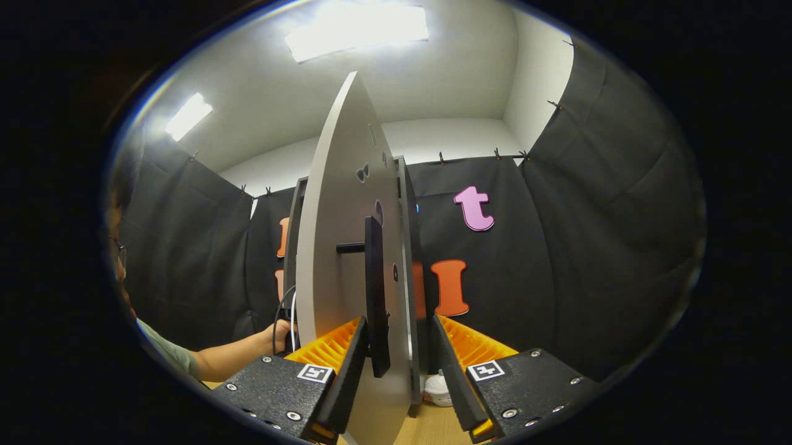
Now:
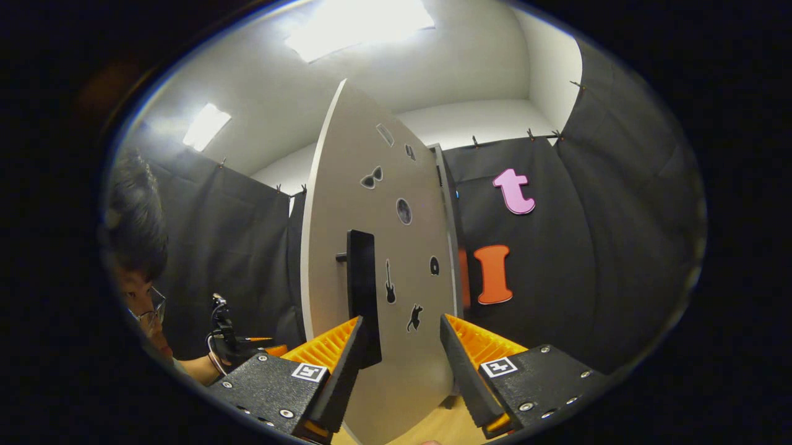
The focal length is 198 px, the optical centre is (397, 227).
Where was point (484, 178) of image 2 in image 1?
[445, 194]
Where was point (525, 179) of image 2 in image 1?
[485, 197]
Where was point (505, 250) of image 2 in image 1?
[462, 264]
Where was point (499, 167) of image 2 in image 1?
[461, 184]
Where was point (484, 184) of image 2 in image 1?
[445, 200]
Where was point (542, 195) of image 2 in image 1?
[501, 213]
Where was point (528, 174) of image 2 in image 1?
[490, 192]
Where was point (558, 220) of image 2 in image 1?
[516, 237]
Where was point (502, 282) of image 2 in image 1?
[459, 295]
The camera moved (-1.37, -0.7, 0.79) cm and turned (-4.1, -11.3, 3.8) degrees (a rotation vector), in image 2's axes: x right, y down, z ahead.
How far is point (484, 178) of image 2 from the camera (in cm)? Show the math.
Same point in image 1: (445, 194)
Lens distortion: too large to triangulate
Depth by eye ≈ 90.0 cm
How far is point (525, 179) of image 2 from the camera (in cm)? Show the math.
Same point in image 1: (485, 197)
Lens distortion: too large to triangulate
Depth by eye ≈ 81.0 cm
